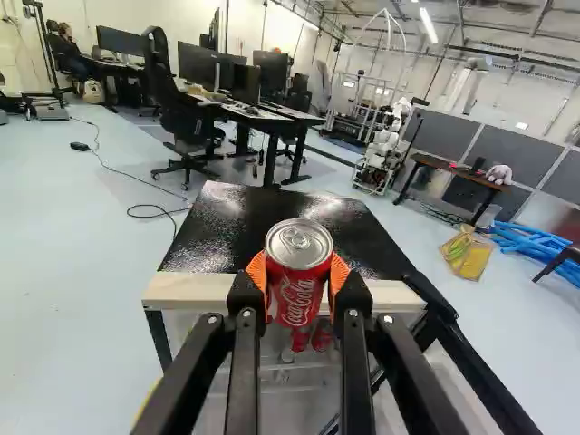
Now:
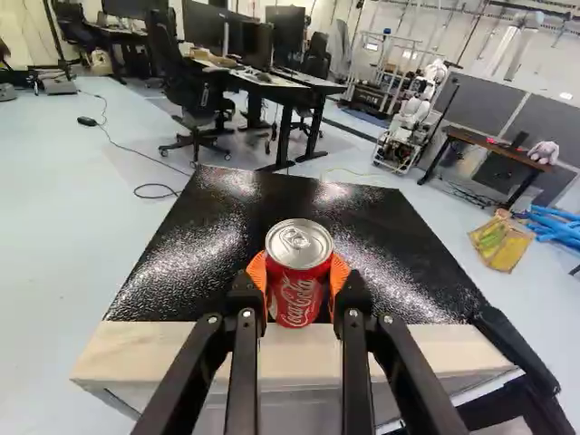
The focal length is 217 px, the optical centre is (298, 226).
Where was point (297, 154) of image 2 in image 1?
[282, 177]
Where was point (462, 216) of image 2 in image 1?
[434, 231]
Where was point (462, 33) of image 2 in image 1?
[428, 73]
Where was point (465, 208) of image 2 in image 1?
[437, 225]
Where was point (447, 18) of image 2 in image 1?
[413, 60]
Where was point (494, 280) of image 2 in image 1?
[462, 287]
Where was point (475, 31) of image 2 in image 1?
[438, 71]
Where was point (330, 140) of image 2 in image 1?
[312, 165]
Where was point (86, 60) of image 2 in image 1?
[78, 89]
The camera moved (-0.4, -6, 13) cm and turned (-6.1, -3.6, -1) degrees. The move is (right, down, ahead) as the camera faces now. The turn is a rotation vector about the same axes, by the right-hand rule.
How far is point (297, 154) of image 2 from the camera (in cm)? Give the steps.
In image 1: (282, 177)
Lens distortion: small
Without the rotation = (282, 177) rotated by (6.1, 3.6, 1) degrees = (296, 152)
Parallax in y = 152 - 154 = -2 px, too small to triangulate
Depth ≈ 263.4 cm
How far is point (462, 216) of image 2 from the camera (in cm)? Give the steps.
In image 1: (434, 231)
Lens distortion: small
Without the rotation = (434, 231) rotated by (6.1, 3.6, 1) degrees = (454, 210)
Parallax in x = 454 - 462 = -8 px, too small to triangulate
Depth ≈ 226.0 cm
